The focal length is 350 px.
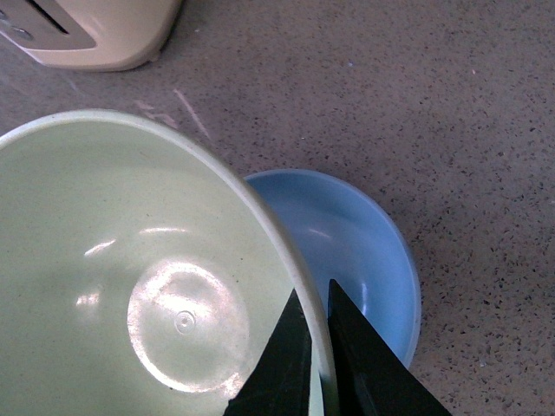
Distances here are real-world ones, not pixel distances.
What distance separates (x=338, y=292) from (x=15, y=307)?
0.406 ft

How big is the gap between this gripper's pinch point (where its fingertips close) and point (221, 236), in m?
0.039

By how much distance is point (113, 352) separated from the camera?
141 mm

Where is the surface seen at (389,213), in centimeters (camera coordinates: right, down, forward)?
(6.9, 0.1, 21.2)

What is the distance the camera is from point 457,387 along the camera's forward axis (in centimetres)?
18.0

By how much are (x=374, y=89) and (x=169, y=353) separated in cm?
20.6

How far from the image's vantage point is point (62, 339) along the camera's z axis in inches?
5.41

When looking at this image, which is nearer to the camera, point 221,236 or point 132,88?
point 221,236

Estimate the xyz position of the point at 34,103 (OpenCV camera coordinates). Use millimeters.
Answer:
(-227, -101, 319)

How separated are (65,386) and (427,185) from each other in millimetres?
210

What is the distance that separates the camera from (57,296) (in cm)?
13.7

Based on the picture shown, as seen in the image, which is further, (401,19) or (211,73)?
(211,73)

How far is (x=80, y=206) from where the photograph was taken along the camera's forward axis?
128mm

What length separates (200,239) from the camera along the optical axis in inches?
5.11

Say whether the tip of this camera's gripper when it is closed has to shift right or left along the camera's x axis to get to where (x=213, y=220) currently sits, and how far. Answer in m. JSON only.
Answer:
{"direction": "left", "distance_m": 0.030}

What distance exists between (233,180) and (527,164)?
0.667ft

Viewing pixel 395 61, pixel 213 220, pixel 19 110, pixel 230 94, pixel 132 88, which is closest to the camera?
pixel 213 220

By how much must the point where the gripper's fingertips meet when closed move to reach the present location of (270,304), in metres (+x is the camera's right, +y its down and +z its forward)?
(-0.011, 0.010, 0.020)

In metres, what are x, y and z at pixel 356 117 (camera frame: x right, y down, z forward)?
(0.054, -0.065, 0.236)

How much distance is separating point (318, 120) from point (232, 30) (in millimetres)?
117

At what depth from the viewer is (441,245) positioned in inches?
7.88

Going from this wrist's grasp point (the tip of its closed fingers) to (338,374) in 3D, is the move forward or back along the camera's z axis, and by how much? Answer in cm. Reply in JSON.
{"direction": "back", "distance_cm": 2.8}

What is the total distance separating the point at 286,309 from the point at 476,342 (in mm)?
151

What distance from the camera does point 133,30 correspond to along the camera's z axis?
0.266 m

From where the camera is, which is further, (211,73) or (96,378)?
(211,73)

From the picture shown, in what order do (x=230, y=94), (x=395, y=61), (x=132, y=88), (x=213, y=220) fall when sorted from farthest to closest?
1. (x=132, y=88)
2. (x=230, y=94)
3. (x=395, y=61)
4. (x=213, y=220)

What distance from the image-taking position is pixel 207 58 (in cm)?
28.4
